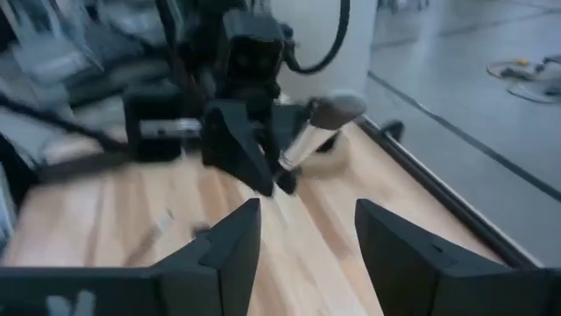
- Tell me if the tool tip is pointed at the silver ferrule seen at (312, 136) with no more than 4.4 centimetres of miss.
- Yes
